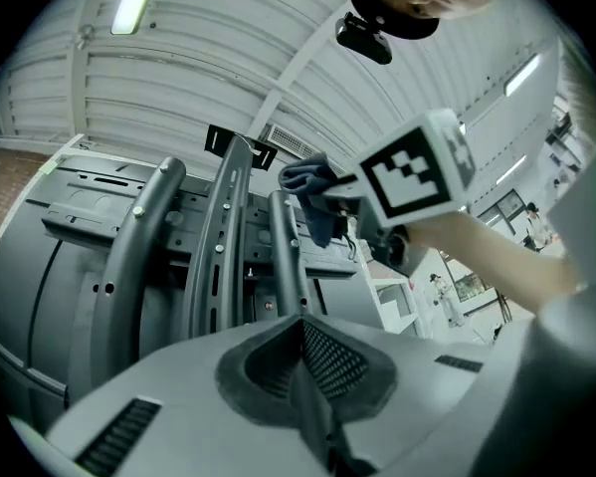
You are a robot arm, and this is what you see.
(1) i need the depth for the spot at (284, 128)
[A] 23.0 inches
[B] 45.7 inches
[C] 90.6 inches
Solution: [B] 45.7 inches
(2) In the actual world, the spot at (303, 108) is how far from the cloth at (311, 183)?
[A] 60.1 inches
[B] 87.2 inches
[C] 41.4 inches
Solution: [A] 60.1 inches
(3) Is it the spot at (223, 110) or the cloth at (311, 183) that's farther from the camera?
[A] the cloth at (311, 183)
[B] the spot at (223, 110)
Solution: [B] the spot at (223, 110)
